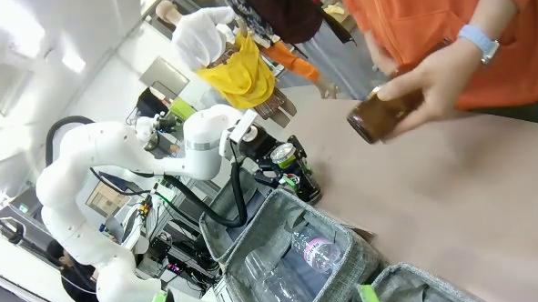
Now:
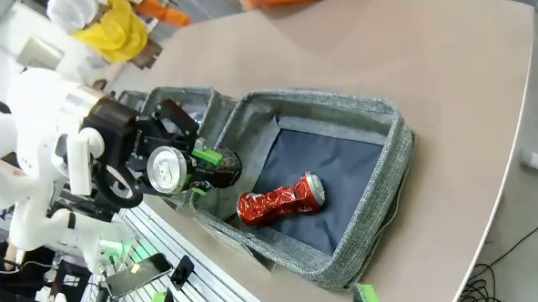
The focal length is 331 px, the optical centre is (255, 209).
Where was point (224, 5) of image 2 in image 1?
[354, 65]
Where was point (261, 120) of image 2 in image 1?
[405, 293]
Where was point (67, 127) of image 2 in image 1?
[149, 297]
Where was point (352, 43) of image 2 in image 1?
[533, 204]
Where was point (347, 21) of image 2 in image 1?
[527, 163]
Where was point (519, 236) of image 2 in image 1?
out of view
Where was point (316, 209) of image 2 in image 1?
out of view
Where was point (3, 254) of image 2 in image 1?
[90, 272]
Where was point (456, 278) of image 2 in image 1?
out of view
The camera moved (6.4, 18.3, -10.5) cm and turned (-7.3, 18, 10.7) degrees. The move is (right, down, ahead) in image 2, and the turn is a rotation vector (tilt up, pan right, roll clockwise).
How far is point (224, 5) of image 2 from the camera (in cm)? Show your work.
In image 1: (354, 65)
Lens distortion: too large to triangulate
Estimated depth ≈ 207.1 cm
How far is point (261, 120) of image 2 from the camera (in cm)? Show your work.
In image 1: (405, 293)
Lens distortion: too large to triangulate
Estimated depth ≈ 55.4 cm
